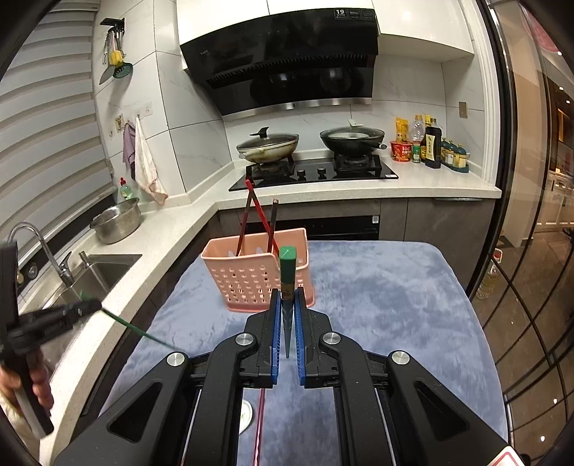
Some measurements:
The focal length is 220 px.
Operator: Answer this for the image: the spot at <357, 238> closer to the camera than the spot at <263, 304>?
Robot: no
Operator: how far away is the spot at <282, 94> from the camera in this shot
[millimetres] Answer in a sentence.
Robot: The distance from the camera to the spot at <282, 94> is 1034 millimetres.
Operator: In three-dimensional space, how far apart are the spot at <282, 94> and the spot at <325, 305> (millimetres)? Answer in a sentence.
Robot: The vector from the spot at <282, 94> to the spot at <325, 305> has a length of 1125 millimetres.
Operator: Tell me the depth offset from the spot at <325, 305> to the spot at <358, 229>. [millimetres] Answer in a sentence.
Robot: The spot at <358, 229> is more remote from the camera than the spot at <325, 305> by 486 millimetres.
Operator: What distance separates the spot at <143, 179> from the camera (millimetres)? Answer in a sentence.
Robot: The spot at <143, 179> appears at a camera distance of 830 millimetres.
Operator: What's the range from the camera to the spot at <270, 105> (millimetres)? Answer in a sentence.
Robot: Measured from the camera, the spot at <270, 105> is 1107 millimetres away.
